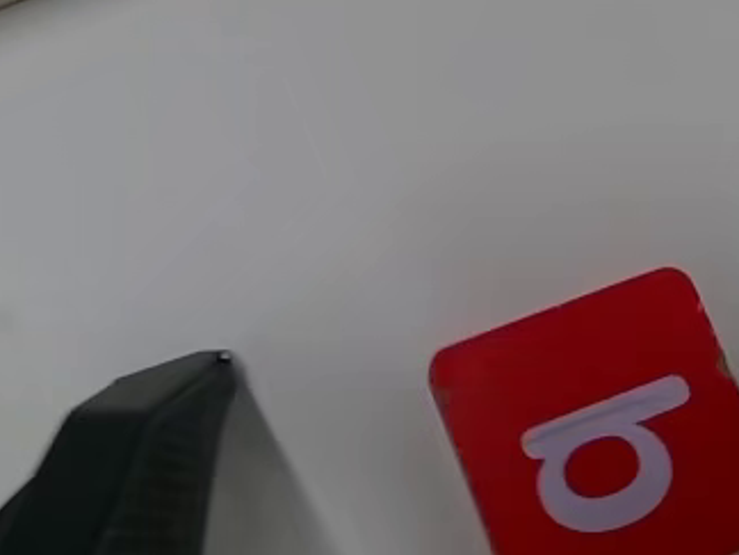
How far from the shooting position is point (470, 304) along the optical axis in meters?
0.110

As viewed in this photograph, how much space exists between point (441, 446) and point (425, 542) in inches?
0.44

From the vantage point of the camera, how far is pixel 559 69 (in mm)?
116

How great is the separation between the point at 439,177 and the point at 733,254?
1.51 inches

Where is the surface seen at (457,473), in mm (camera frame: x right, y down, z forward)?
(10, 23, 105)

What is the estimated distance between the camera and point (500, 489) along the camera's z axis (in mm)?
93

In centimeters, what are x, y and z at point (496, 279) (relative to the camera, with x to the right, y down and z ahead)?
(1.6, 0.0, 11.0)

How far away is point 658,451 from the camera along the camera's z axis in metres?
0.093

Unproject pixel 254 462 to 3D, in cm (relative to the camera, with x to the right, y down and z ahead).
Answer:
(-1.3, 2.2, 10.5)

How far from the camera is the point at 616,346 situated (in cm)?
9.6

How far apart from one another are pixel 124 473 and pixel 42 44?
70 millimetres

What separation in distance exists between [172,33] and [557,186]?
0.175 feet

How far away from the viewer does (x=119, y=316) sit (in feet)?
0.358

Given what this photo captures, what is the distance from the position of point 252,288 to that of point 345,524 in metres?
0.030

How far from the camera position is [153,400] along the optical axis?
0.081 m

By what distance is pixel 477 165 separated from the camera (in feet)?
0.372

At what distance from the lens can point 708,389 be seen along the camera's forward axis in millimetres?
95

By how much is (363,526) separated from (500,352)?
0.087ft
